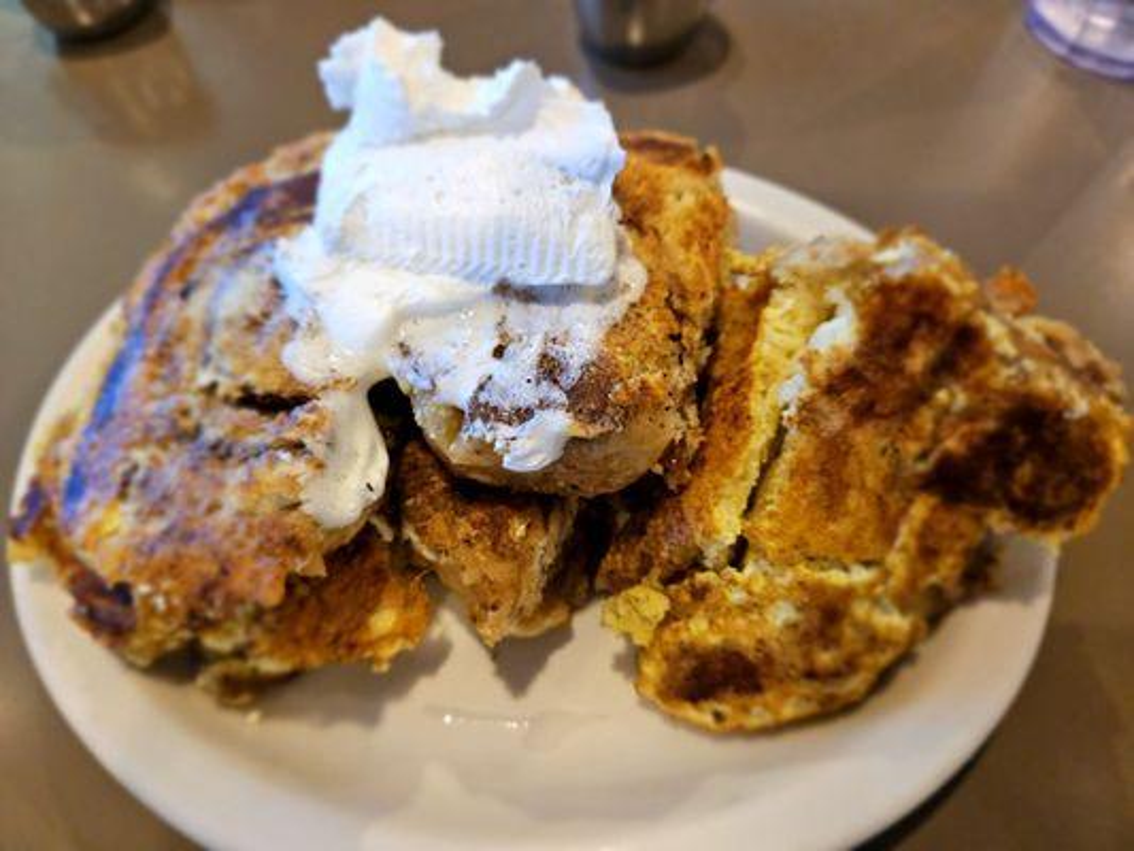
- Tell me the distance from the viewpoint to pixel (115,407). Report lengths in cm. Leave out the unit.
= 27.2
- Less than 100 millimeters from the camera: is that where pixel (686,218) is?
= no
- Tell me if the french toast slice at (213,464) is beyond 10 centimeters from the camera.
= yes
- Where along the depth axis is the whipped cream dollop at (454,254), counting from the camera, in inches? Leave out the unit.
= 9.9
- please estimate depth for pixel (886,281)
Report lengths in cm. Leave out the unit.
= 23.5
